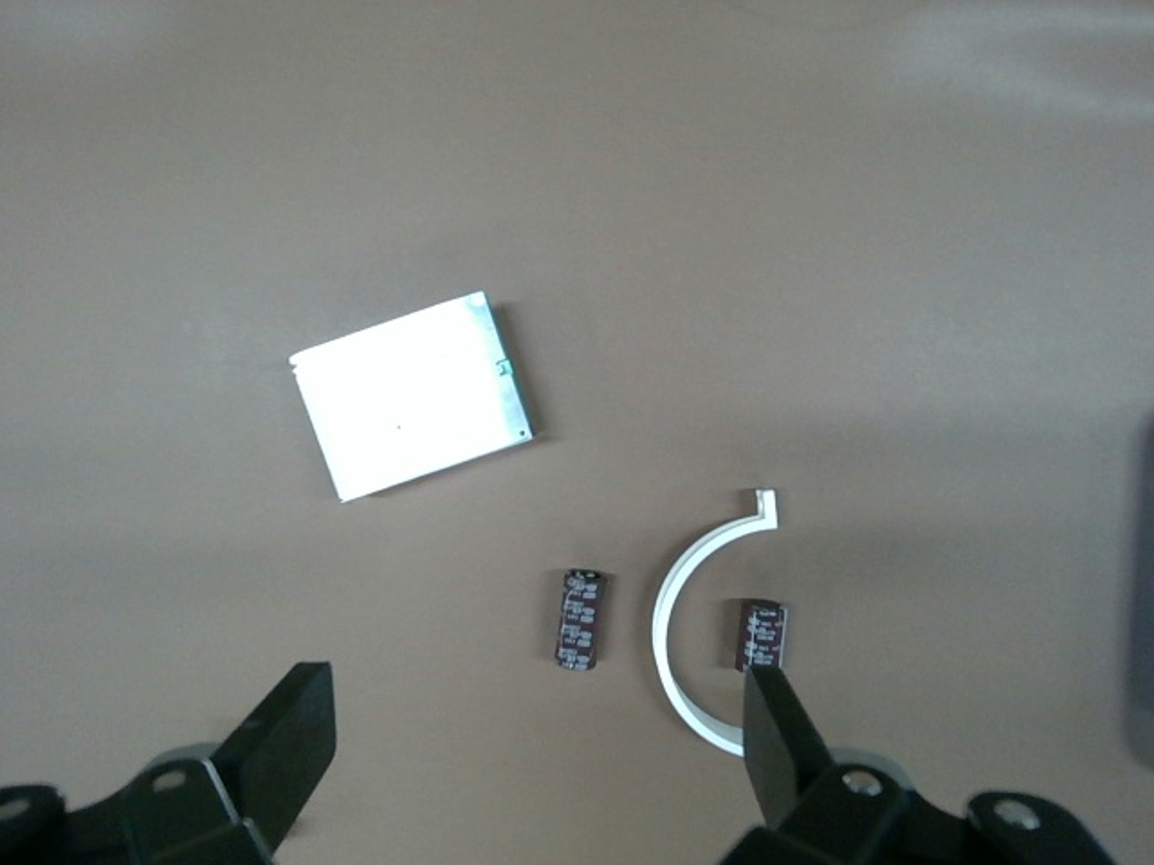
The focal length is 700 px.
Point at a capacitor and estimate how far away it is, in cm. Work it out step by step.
Pixel: (577, 619)
Edges: (574, 670), (586, 569)
Apparent span = √((586 - 574)² + (670 - 569)²) = 102 px
True span ≈ 6.6 cm
Distance = focal length · true span / apparent span = 700 · 6.6 / 102 = 45.3 cm
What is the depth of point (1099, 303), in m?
0.47
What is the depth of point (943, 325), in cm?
47.4
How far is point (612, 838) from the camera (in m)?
0.50
